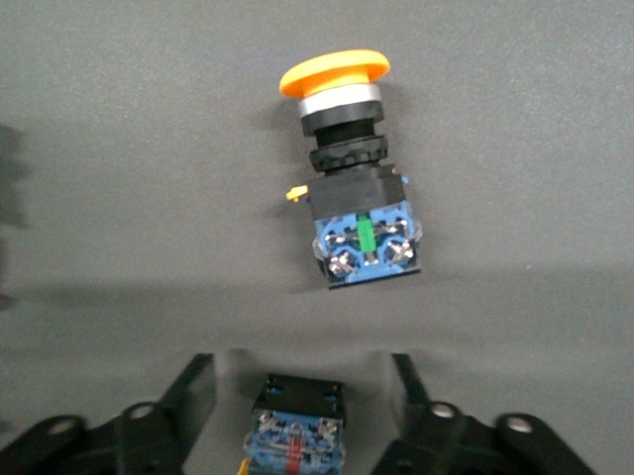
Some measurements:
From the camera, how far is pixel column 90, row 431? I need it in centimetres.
Seen from the camera, pixel column 90, row 431 lies at a depth of 10.9 cm.
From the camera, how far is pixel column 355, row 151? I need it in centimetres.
Seen from the camera, pixel column 355, row 151 lies at a depth of 12.8 cm.
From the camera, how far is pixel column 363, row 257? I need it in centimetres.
Seen from the camera, pixel column 363, row 257 lies at a depth of 13.3 cm.
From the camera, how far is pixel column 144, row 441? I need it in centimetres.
Seen from the camera, pixel column 144, row 441 lies at a depth of 9.2 cm.
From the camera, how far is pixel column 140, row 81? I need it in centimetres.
Seen from the camera, pixel column 140, row 81 lies at a depth of 15.5 cm.
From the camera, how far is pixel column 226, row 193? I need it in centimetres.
Seen from the camera, pixel column 226, row 193 lies at a depth of 15.8 cm.
